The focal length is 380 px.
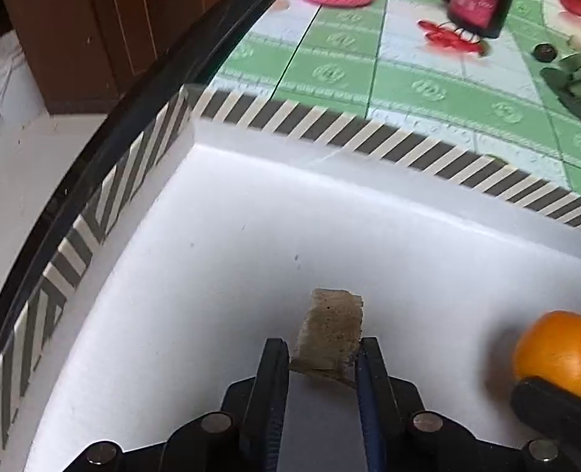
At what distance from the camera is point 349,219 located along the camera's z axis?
0.171 meters

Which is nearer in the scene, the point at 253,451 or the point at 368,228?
the point at 253,451

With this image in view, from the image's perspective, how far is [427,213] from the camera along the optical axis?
0.569 ft

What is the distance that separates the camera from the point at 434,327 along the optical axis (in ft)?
0.469

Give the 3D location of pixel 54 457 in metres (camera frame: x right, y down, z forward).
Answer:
(-0.093, 0.083, 0.109)

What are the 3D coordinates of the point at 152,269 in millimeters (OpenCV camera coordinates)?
(-58, 14, 155)

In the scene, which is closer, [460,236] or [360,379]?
[360,379]

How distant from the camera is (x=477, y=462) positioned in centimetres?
5.8

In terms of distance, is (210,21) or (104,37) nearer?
(210,21)

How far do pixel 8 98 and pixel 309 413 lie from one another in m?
1.791

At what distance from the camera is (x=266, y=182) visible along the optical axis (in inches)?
7.16

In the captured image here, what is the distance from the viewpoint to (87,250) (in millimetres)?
132

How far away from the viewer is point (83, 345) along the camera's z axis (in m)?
0.135

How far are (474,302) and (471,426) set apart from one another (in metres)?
0.053

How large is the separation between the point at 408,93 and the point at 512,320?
15.9cm

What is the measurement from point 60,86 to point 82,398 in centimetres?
156.0

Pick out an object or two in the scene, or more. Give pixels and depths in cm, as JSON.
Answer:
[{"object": "rough tan-brown fruit", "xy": [330, 332], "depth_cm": 11.2}, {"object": "green fruit-print tablecloth", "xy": [401, 79], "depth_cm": 23.9}, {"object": "orange", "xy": [559, 352], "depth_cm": 9.5}, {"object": "dark small jar", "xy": [478, 1], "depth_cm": 26.7}]

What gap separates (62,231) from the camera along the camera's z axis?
6.54 inches
